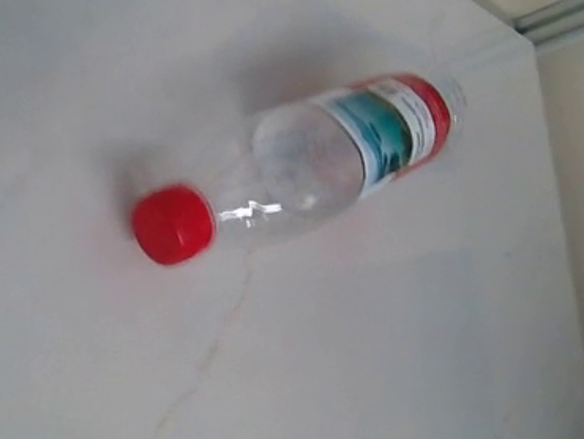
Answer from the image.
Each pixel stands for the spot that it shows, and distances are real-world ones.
Q: Determine the distance from pixel (234, 315) to pixel (475, 49). A rough figure will do.
A: 41 cm
Q: Which is closest to the camera between pixel (532, 255) and pixel (319, 125)?
A: pixel (319, 125)
Q: Need depth of pixel (234, 315) from the camera. A rough figure will do.
A: 30 cm
Q: How far is pixel (327, 75) from pixel (84, 84)? A rough figure will do.
A: 19 cm
Q: From where this photo was taken, how far away is pixel (327, 75)? A rough figure will do.
A: 41 cm
